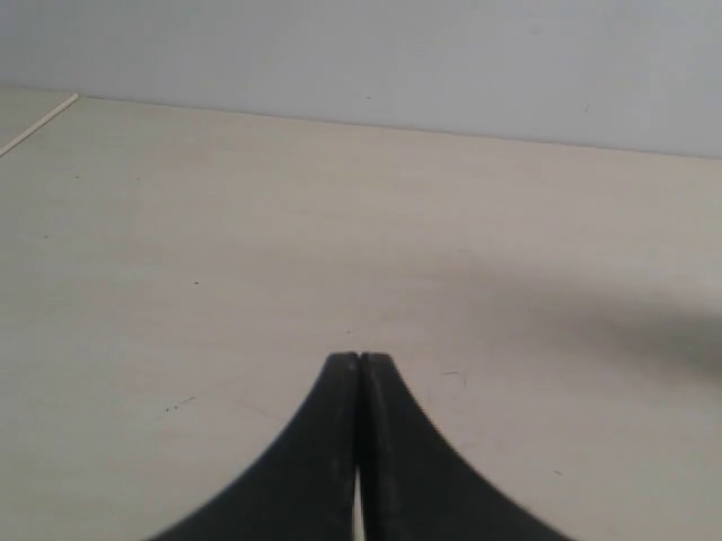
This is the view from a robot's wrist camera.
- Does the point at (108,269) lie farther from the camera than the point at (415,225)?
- no
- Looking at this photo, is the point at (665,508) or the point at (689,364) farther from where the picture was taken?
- the point at (689,364)
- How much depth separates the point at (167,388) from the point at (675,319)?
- 8.3 cm
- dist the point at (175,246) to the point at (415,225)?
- 20.9 cm
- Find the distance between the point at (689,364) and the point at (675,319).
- 4.7 cm
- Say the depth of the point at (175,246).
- 45.6 cm
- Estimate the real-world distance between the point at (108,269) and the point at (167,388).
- 13.3 cm
